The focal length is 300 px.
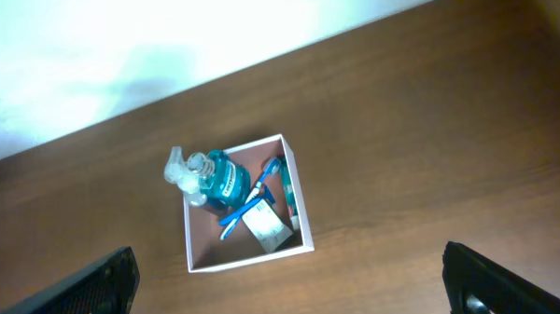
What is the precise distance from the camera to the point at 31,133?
0.762 metres

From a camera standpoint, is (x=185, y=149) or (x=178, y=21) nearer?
(x=178, y=21)

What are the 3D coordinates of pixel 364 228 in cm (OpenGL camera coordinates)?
(14.6, -12.4, -52.2)

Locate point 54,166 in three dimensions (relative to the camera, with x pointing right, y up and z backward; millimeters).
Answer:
(-568, -23, -761)

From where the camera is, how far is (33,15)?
0.488 m

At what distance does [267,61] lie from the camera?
702 millimetres

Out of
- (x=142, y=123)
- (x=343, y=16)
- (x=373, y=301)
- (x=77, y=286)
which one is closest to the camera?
(x=77, y=286)

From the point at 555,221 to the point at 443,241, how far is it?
0.163m

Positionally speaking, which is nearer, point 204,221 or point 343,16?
point 204,221

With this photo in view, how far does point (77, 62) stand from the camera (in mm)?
593

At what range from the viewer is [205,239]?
0.559 m

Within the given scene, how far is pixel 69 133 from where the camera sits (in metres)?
0.787

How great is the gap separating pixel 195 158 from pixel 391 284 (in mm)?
365

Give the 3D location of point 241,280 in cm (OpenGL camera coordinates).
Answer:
(-6.9, -22.3, -54.7)

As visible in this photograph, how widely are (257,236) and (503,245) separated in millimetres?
391

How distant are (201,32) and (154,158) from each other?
299 millimetres

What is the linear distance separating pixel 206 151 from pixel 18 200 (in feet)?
1.696

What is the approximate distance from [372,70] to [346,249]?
1.188 feet

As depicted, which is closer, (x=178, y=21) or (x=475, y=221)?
(x=475, y=221)

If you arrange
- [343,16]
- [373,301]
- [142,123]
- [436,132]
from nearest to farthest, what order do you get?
[373,301] → [436,132] → [343,16] → [142,123]

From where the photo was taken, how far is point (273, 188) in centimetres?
58.9

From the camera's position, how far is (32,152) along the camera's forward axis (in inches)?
31.52

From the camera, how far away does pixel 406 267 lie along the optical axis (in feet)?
1.595
